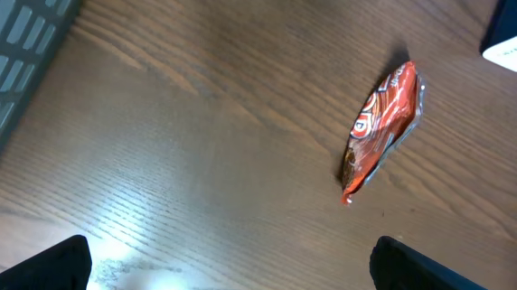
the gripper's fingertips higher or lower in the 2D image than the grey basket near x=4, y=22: Lower.
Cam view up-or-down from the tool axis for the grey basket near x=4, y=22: Up.
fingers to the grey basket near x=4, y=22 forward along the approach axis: 0.13 metres.
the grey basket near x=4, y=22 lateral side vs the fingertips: Left.
